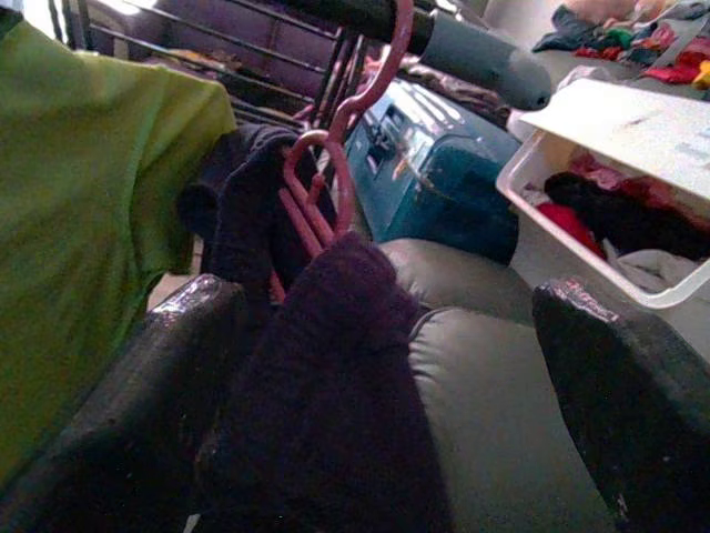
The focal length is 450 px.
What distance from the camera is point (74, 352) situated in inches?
11.61

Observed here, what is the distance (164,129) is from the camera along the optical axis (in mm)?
288

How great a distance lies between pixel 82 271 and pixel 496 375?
359 mm

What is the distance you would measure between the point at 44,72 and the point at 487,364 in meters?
0.409

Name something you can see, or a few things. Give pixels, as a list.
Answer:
- pink hanger (332, 166)

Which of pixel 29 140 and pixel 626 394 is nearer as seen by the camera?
pixel 626 394

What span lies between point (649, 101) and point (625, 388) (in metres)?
0.567

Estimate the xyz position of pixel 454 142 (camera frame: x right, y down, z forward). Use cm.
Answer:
(15.8, -18.4, 70.5)

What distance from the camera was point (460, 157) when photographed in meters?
0.685

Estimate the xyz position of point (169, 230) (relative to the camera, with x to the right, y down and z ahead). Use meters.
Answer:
(-0.128, -0.020, 0.312)

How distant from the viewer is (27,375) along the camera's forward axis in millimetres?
270

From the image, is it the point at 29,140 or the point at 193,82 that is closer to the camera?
the point at 29,140

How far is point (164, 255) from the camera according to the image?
31.1cm

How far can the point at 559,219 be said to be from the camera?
610 millimetres

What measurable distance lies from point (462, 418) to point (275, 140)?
0.292 meters

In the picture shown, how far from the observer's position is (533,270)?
64.1cm

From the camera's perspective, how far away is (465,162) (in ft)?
2.232

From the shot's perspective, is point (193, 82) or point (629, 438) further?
point (193, 82)
